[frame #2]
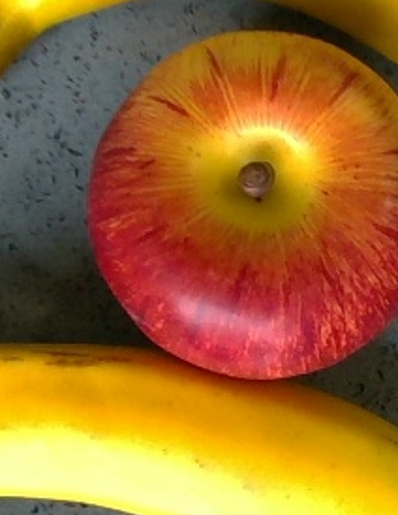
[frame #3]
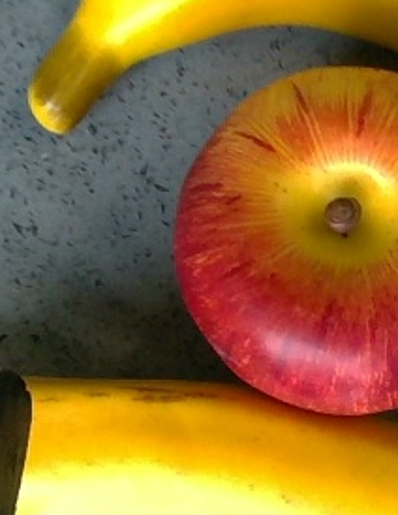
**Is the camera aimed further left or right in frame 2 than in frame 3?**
Right

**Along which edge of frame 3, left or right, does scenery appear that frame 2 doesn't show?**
Left

